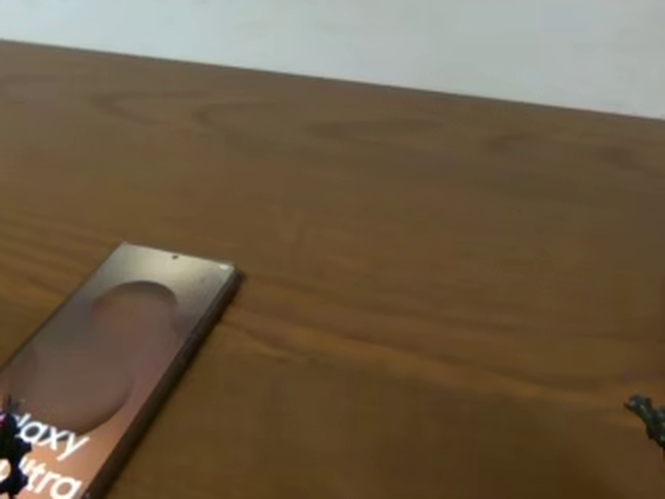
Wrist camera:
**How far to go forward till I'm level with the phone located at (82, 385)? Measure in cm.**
16.4

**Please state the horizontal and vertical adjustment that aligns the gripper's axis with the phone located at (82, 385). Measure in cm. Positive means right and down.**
(-10.8, 14.1)

